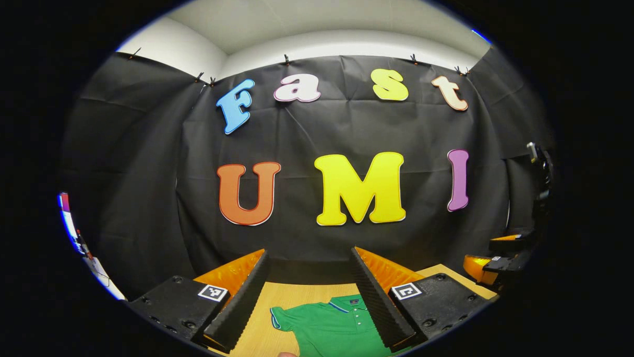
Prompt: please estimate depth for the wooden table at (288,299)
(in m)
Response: Approximately 0.486 metres.

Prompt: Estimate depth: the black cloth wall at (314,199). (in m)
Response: Approximately 0.627 metres.

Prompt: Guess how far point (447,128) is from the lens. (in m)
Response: Approximately 0.547 metres.

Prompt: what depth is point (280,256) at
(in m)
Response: Approximately 0.591 metres.

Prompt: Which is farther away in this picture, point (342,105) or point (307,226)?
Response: Point (342,105).

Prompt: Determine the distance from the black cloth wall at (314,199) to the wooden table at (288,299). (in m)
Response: Approximately 0.480 metres.

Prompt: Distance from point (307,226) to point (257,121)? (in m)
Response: Approximately 0.602 metres.

